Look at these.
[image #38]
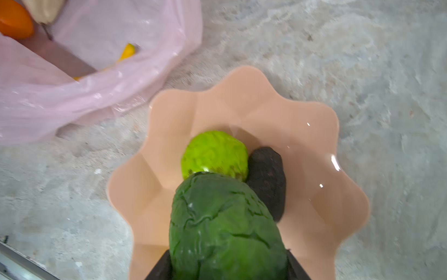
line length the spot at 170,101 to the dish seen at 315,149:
172 millimetres
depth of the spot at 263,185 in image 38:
197 millimetres
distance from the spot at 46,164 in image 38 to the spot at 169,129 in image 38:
190 millimetres
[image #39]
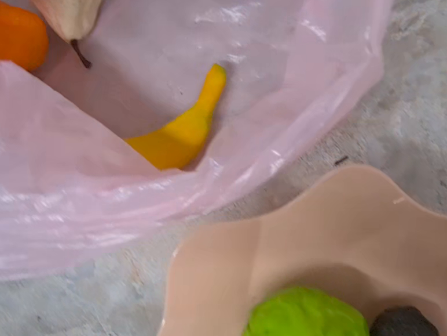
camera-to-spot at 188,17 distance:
325 millimetres
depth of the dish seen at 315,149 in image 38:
211 millimetres
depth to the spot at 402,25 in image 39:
282 millimetres
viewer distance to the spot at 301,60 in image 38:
277 millimetres
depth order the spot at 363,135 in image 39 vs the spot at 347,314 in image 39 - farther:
The spot at 363,135 in image 39
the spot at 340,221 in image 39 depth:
223 millimetres
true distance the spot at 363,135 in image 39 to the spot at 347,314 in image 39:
124 millimetres
